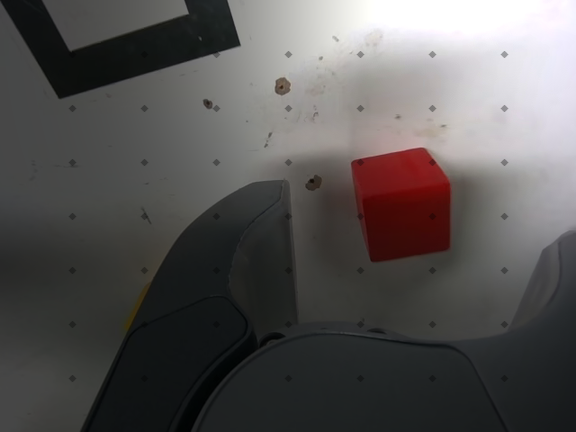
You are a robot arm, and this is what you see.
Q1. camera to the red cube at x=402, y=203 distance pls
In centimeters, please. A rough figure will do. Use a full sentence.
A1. From the lens, the red cube at x=402, y=203 is about 15 centimetres away.

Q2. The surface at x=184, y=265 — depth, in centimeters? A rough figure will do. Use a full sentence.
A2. Looking through the camera, the surface at x=184, y=265 is about 8 centimetres away.

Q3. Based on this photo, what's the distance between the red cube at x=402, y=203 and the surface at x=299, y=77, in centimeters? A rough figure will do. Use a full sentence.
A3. From the red cube at x=402, y=203 to the surface at x=299, y=77 it is 8 centimetres.

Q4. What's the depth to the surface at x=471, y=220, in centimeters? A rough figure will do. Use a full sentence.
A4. The distance from the camera to the surface at x=471, y=220 is 21 centimetres.

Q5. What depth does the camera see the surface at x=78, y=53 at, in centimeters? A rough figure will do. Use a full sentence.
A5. The camera sees the surface at x=78, y=53 at a depth of 17 centimetres.

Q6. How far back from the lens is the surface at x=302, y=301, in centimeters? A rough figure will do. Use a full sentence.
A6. In camera coordinates, the surface at x=302, y=301 has a depth of 25 centimetres.

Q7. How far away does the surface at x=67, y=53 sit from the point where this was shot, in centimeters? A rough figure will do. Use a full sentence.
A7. The z-distance from the camera to the surface at x=67, y=53 is 17 centimetres.

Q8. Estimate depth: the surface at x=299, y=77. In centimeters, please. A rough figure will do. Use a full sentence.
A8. From the lens, the surface at x=299, y=77 is about 17 centimetres away.

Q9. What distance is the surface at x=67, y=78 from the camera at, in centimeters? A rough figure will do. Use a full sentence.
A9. The camera depth at the surface at x=67, y=78 is 17 centimetres.

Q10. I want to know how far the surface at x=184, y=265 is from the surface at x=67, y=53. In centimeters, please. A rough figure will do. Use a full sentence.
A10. The direct distance between the surface at x=184, y=265 and the surface at x=67, y=53 works out to 14 centimetres.

